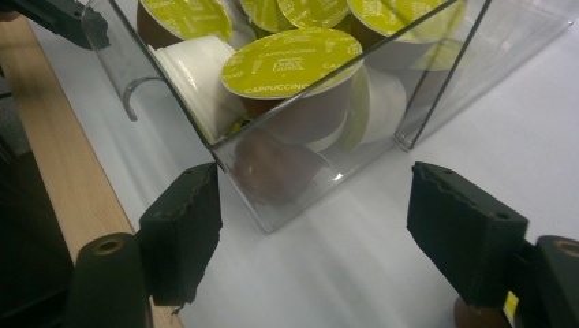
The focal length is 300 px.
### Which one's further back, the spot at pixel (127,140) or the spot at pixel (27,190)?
The spot at pixel (27,190), it's more distant.

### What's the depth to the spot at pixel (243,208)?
17.6 cm, roughly.

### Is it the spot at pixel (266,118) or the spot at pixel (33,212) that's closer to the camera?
Pretty sure it's the spot at pixel (266,118).

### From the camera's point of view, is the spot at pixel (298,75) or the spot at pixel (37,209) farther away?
I think the spot at pixel (37,209).

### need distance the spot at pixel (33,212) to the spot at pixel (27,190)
It comes to 2.8 cm.

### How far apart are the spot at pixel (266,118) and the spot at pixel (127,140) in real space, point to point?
Just about 16.5 cm.

